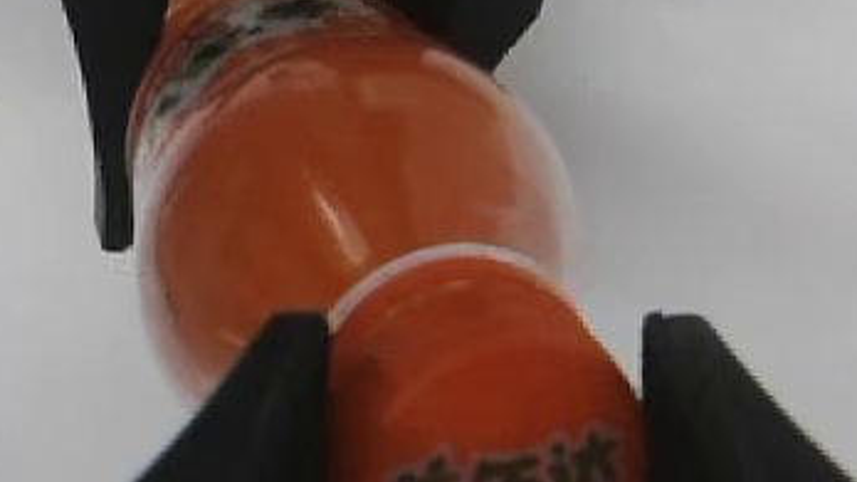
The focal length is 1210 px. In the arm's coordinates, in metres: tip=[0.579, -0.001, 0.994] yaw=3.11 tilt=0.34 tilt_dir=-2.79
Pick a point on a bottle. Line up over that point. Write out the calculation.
Bottle: pixel (327, 159)
Where the gripper would land: (490, 413)
Error right in the image ≈ -0.009 m
Error up in the image ≈ 0.017 m
Image right, in the arm's axes = (cos(yaw), sin(yaw)) = (cos(3.11), sin(3.11)) = (-1.000, 0.032)
Image up, in the arm's axes = (-sin(yaw), cos(yaw)) = (-0.032, -1.000)
Move = error right * image right + error up * image up = -0.009 * (-1.000, 0.032) + 0.017 * (-0.032, -1.000) = (0.008, -0.017) m
Target = tip + move = (0.579, -0.001) + (0.008, -0.017) = (0.587, -0.018) m
Distance to move = sqrt(0.008^2 + (-0.017)^2) = 0.019 m
Already lined up (within 0.02 m)? 0.019 < 0.02, so yes
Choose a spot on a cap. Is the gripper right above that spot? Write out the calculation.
Cap: pixel (485, 465)
Where the gripper would land: (490, 413)
Error right in the image ≈ -0.005 m
Error up in the image ≈ 0.003 m
Image right, in the arm's axes = (cos(yaw), sin(yaw)) = (cos(3.11), sin(3.11)) = (-1.000, 0.032)
Image up, in the arm's axes = (-sin(yaw), cos(yaw)) = (-0.032, -1.000)
Move = error right * image right + error up * image up = -0.005 * (-1.000, 0.032) + 0.003 * (-0.032, -1.000) = (0.005, -0.003) m
Target = tip + move = (0.579, -0.001) + (0.005, -0.003) = (0.584, -0.004) m
Distance to move = sqrt(0.005^2 + (-0.003)^2) = 0.006 m
Lined up (within 0.02 m)? 0.006 < 0.02, so yes
